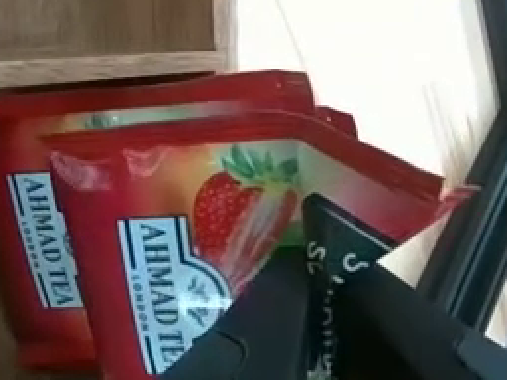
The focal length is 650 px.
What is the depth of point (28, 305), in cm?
14.5
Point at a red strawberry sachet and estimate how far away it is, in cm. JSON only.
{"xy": [183, 192], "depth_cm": 10.0}
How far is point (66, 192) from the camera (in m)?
0.10
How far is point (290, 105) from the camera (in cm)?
10.4
